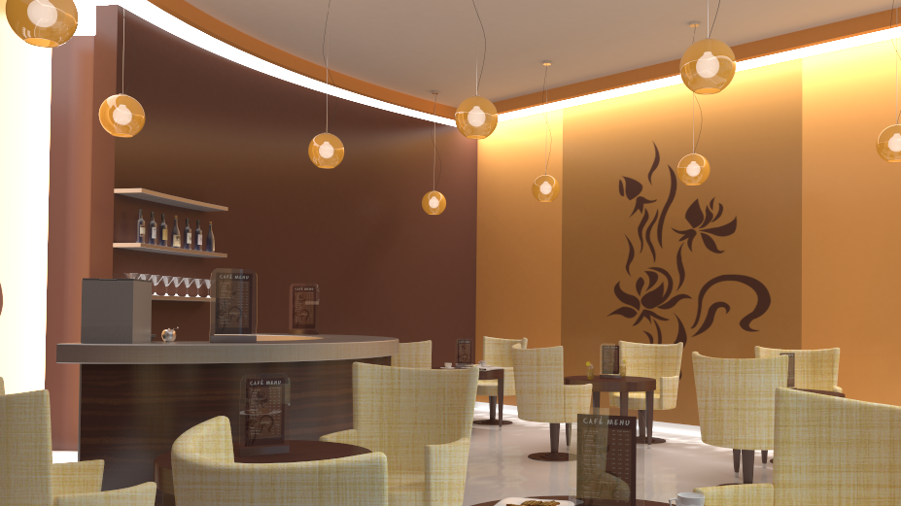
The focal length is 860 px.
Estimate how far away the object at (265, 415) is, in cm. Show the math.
Endpoints: (265, 374), (264, 455)
Real span ≈ 33.5 cm
Apparent span = √((265 − 264)² + (455 − 374)²) = 81 px
Depth = focal length × real span ÷ apparent span = 860 × 33.5 ÷ 81 = 355.7 cm
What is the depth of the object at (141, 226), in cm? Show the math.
Endpoints: (141, 209), (141, 244)
Real span ≈ 29.2 cm
Apparent span = 244 − 209 = 35 px
Depth = focal length × real span ÷ apparent span = 860 × 29.2 ÷ 35 = 717.5 cm
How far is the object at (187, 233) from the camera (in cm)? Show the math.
Endpoints: (187, 218), (188, 249)
Real span ≈ 28.0 cm
Apparent span = √((188 − 187)² + (249 − 218)²) = 31 px
Depth = focal length × real span ÷ apparent span = 860 × 28.0 ÷ 31 = 776.8 cm
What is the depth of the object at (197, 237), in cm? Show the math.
Endpoints: (200, 220), (198, 250)
Real span ≈ 27.8 cm
Apparent span = √((200 − 198)² + (250 − 220)²) = 30 px
Depth = focal length × real span ÷ apparent span = 860 × 27.8 ÷ 30 = 796.9 cm
